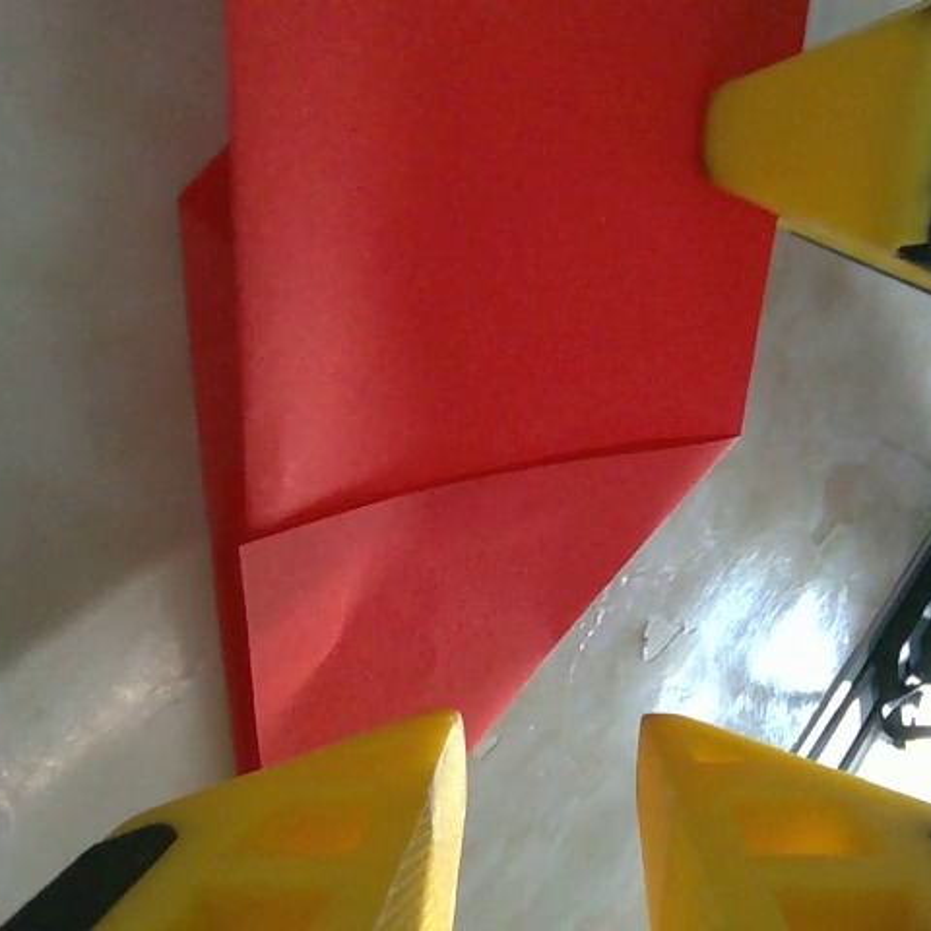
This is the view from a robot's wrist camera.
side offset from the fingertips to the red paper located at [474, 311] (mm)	left 13
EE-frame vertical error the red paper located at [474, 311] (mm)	up 40
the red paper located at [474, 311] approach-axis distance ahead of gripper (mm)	57
